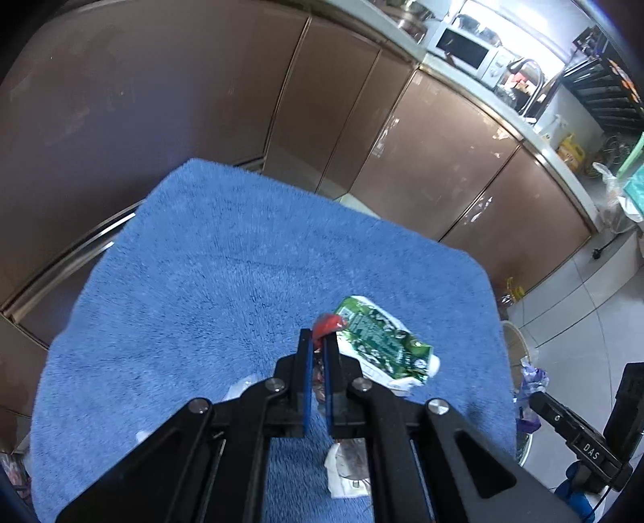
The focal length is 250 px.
Input: The spot at x=386, y=189 vs the spot at x=344, y=397: is the first one farther from the camera?
Output: yes
Input: Say the depth of the spot at x=216, y=69. Roughly is fine.
Output: 22cm
Input: Let me check the distance from the spot at x=410, y=279 to the spot at x=157, y=101. Roughly is fine.
Output: 40cm
Input: camera to the spot at x=375, y=139 distance pls
Roughly is fine.
Output: 84cm
Input: Do you think the spot at x=410, y=279 or the spot at x=283, y=163 is closer to the camera?
Output: the spot at x=410, y=279
Input: Say how far the spot at x=344, y=397 is from the spot at x=375, y=139. Roughly is fine.
Output: 97cm
Input: Find the distance between the spot at x=157, y=101 and the camera. Roughly is fine.
Output: 20cm
